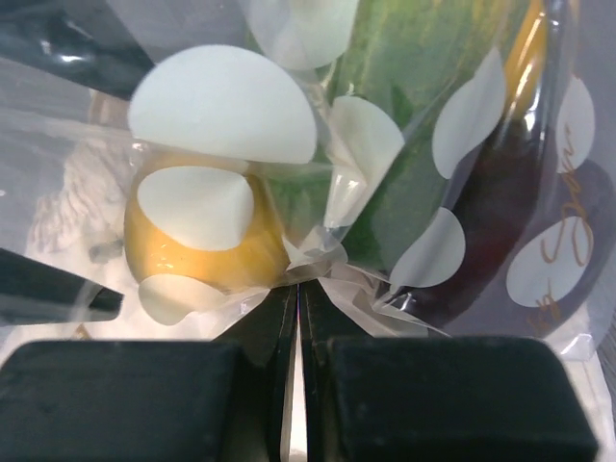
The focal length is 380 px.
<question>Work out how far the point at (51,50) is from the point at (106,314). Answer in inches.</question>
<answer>3.6 in</answer>
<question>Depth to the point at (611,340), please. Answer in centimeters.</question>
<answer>17.7 cm</answer>
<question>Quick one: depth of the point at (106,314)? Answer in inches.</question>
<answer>4.2 in</answer>
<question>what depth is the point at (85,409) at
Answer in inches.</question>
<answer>1.2 in</answer>
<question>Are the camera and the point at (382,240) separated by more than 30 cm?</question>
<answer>no</answer>
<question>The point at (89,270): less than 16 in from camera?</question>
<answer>yes</answer>
